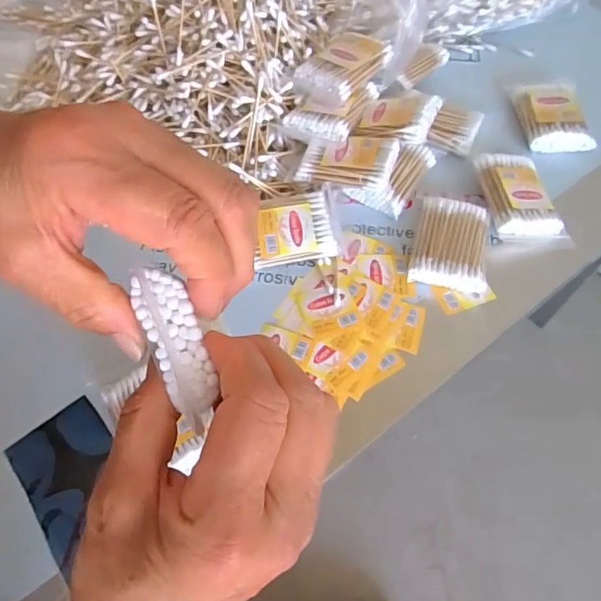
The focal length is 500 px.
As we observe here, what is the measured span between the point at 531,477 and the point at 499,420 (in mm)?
90

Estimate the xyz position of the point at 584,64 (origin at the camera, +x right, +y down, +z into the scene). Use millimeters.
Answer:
(320, -266, 562)

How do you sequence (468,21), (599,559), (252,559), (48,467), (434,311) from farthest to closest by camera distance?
(599,559), (468,21), (434,311), (48,467), (252,559)

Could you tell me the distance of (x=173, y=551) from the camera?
5.85 inches

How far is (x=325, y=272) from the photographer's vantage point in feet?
1.302

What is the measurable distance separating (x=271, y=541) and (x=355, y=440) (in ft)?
0.616

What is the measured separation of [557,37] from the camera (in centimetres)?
54.4

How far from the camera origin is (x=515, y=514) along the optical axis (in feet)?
2.420

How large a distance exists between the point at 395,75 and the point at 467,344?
252 mm

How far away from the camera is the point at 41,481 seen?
329mm

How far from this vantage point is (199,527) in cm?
14.7

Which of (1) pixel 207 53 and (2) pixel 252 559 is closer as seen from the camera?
(2) pixel 252 559

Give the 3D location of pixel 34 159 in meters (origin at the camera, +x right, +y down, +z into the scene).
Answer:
(-0.079, -0.042, 0.149)

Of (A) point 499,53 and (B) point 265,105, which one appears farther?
(A) point 499,53

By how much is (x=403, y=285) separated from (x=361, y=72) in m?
0.185

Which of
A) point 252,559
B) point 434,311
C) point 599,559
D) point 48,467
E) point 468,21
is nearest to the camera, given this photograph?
point 252,559

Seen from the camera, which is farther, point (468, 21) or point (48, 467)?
point (468, 21)

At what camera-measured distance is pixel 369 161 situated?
1.317 ft

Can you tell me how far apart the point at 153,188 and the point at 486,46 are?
503mm

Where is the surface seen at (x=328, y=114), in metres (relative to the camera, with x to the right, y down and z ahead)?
(0.023, -0.154, 0.413)

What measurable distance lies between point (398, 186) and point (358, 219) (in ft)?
0.142

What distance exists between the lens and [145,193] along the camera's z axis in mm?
156

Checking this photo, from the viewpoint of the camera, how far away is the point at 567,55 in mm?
549
